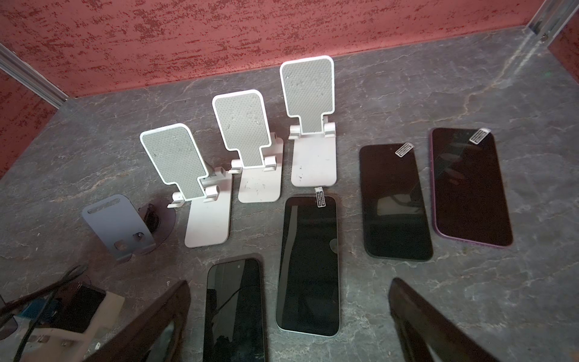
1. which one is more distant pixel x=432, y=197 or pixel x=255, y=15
Pixel x=255, y=15
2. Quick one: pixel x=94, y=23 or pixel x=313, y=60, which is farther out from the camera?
Pixel x=94, y=23
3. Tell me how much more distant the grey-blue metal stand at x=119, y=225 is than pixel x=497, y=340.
7.9 centimeters
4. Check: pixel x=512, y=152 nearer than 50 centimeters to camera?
Yes
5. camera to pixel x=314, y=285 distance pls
23.3 centimeters
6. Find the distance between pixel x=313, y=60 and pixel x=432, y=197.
21.3 centimeters
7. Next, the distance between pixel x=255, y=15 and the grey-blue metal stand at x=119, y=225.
41.7 centimeters
